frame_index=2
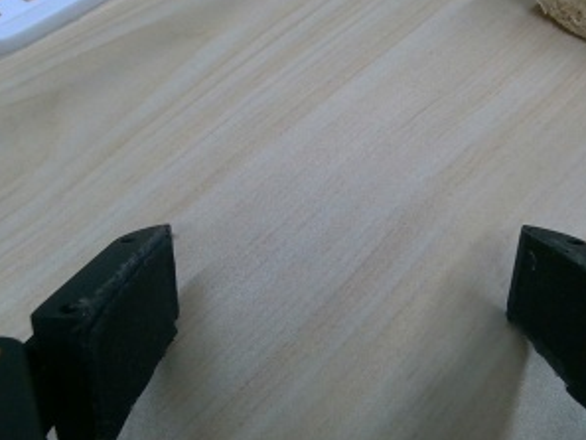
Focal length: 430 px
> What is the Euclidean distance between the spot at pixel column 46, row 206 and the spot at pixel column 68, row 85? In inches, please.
2
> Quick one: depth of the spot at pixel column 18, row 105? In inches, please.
5
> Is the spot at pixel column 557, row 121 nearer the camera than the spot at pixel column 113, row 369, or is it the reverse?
spot at pixel column 113, row 369
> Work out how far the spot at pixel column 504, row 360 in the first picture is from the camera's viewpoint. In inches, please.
4
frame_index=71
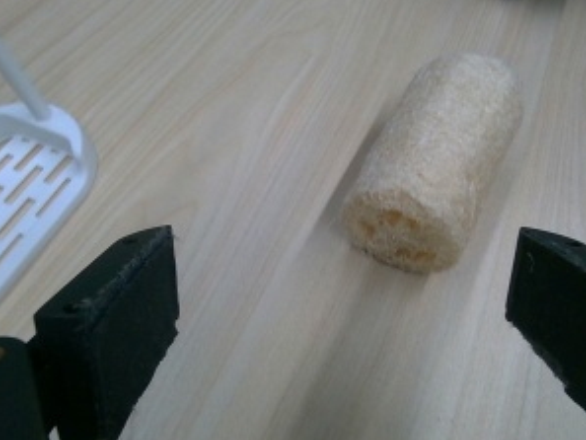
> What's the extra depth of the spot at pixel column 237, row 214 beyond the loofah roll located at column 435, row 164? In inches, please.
2
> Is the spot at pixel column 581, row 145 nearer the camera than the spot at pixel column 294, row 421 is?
No
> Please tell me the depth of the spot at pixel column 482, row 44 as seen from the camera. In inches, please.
10
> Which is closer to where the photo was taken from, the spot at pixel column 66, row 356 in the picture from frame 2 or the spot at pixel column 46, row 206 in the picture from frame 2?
spot at pixel column 66, row 356 in the picture from frame 2
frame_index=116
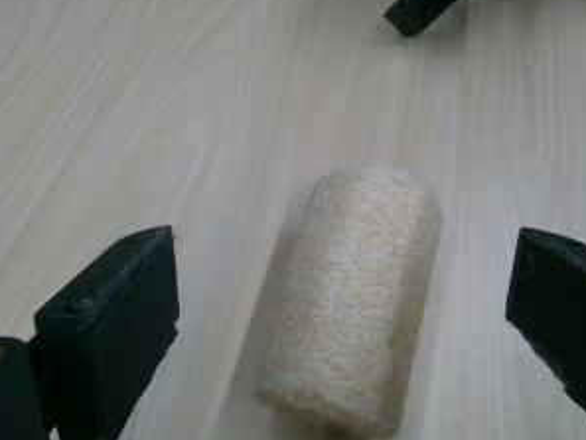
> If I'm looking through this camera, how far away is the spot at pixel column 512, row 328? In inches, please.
7
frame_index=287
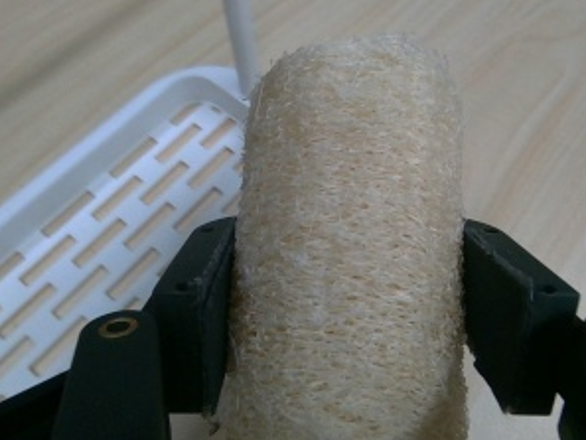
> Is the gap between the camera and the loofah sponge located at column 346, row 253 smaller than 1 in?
No
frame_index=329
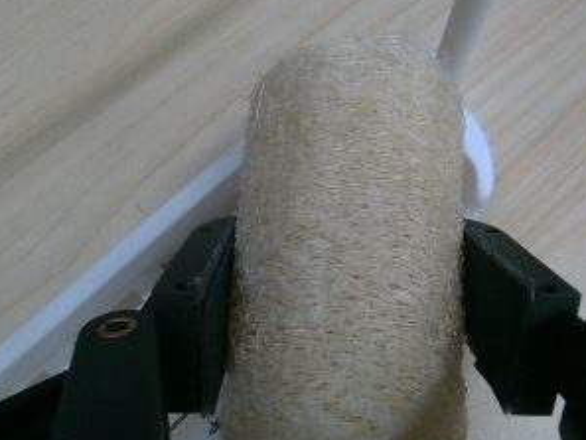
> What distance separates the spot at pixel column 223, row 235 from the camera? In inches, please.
3
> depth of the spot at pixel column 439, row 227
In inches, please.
3
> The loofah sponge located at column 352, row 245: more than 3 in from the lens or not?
No
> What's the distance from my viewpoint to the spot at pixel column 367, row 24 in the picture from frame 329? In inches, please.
6
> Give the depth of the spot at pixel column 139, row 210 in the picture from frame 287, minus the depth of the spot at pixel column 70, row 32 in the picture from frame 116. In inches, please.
-4
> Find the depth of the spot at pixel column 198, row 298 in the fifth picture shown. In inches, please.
3
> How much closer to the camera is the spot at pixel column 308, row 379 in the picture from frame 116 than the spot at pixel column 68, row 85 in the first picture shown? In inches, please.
1
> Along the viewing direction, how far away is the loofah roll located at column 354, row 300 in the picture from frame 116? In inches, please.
5
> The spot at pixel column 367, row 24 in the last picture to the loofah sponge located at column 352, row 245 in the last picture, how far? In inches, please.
5
